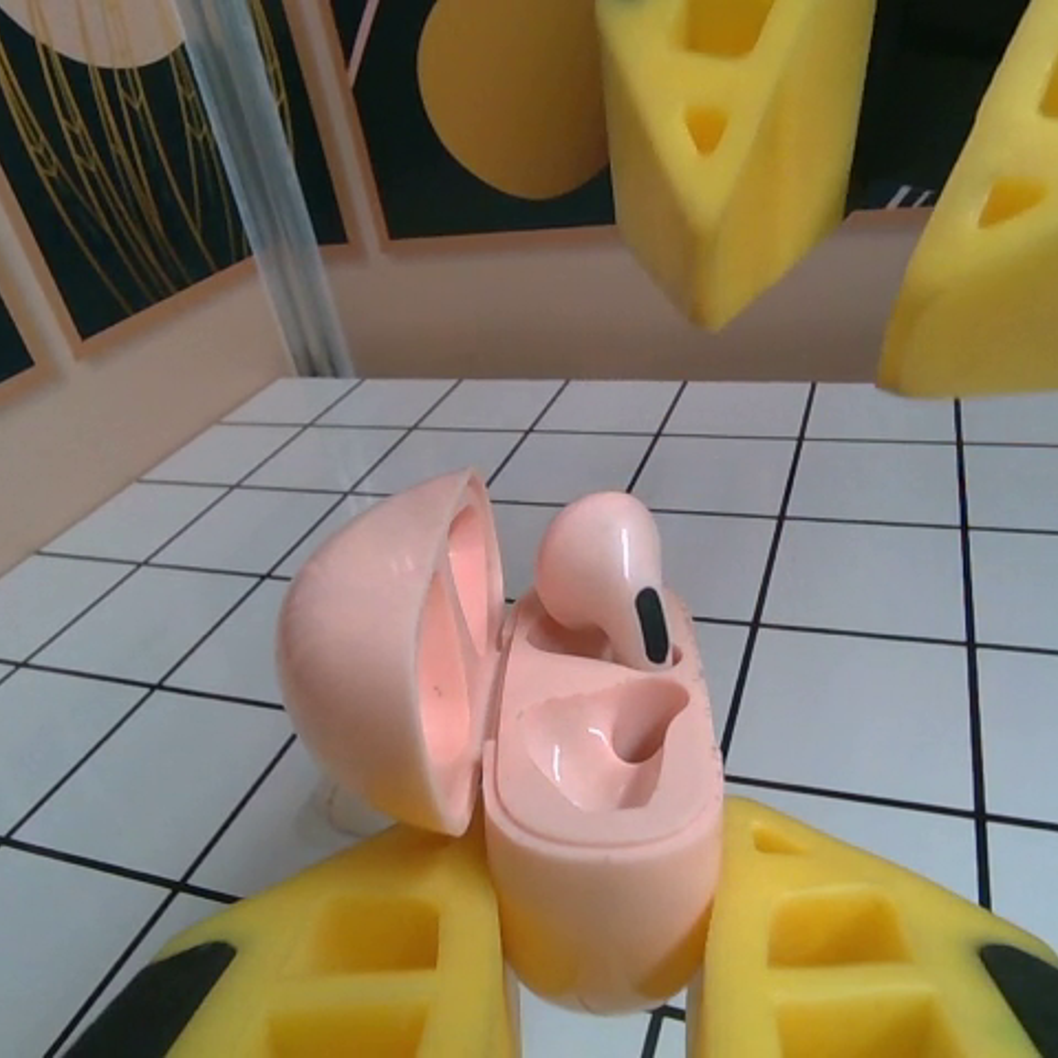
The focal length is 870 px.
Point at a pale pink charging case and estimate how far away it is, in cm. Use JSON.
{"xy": [384, 706], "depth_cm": 6.5}
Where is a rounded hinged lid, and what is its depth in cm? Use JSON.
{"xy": [393, 616], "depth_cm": 6.8}
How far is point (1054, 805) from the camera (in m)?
0.33
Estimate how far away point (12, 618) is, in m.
0.54
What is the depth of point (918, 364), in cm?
8.7
